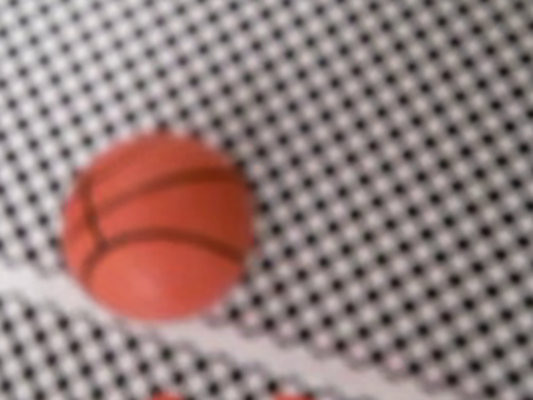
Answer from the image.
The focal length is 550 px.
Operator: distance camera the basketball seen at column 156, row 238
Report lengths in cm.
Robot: 14.2 centimetres.
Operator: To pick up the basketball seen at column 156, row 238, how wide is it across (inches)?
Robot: 2.0 inches.
